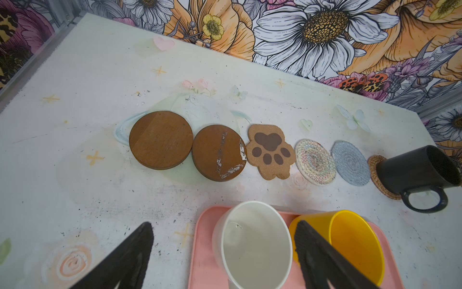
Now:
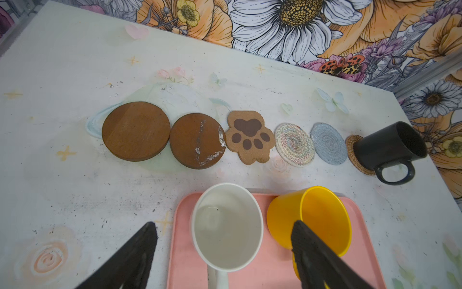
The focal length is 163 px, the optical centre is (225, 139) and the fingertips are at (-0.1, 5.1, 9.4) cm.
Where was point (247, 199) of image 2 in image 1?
[273, 218]
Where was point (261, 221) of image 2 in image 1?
[290, 244]
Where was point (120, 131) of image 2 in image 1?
[146, 139]
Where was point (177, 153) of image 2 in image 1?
[198, 164]
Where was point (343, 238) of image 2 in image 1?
[376, 268]
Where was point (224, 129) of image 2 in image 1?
[245, 142]
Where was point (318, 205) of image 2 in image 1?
[346, 230]
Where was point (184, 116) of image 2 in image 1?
[207, 128]
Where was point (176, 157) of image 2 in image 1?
[198, 168]
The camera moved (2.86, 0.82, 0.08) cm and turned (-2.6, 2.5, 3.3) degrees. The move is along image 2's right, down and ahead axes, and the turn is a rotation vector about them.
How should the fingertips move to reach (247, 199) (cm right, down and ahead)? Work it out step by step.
Same point in image 1: (273, 218)
Lens distortion: small
Corrected for the turn = (273, 218) rotated by (2.6, -2.5, -3.3) degrees = (269, 206)
Disparity in x = 269 − 247 = 22 px
Pixels from centre = 269 − 225 = 44 px
Depth = (focal length × move right − pixels from centre × move ahead) / disparity = (163 × 2.86 − 44 × 0.08) / 22 = (466.18 − 3.52) / 22 = 462.66 / 22 = 21.0 cm
Right of the camera ≈ 2.9 cm
Down from the camera ≈ 7.2 cm
Offset = (right, down, depth) − fingertips = (2.9, 7.2, 21.0) − (-0.1, 5.1, 9.4) = (3.0, 2.1, 11.6) cm
Is that point where the fingertips would close? no
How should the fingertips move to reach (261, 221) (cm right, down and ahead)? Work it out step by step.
Same point in image 1: (290, 244)
Lens distortion: small
Corrected for the turn = (290, 244) rotated by (2.6, -2.5, -3.3) degrees = (286, 229)
Disparity in x = 286 − 261 = 25 px
Pixels from centre = 286 − 225 = 61 px
Depth = (focal length × move right − pixels from centre × move ahead) / disparity = (163 × 2.86 − 61 × 0.08) / 25 = (466.18 − 4.88) / 25 = 461.3 / 25 = 18.5 cm
Right of the camera ≈ 4.1 cm
Down from the camera ≈ 8.8 cm
Offset = (right, down, depth) − fingertips = (4.1, 8.8, 18.5) − (-0.1, 5.1, 9.4) = (4.2, 3.7, 9.1) cm
Is that point where the fingertips would close? no
